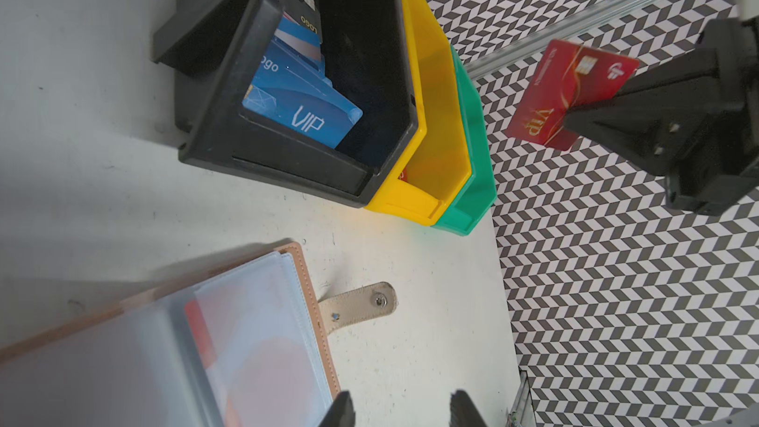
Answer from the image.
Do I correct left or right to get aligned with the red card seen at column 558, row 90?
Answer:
That's right.
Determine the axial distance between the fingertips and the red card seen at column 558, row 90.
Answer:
17.3cm ahead.
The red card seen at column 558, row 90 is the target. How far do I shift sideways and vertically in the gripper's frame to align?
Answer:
Move 12.0cm right and 6.5cm up.
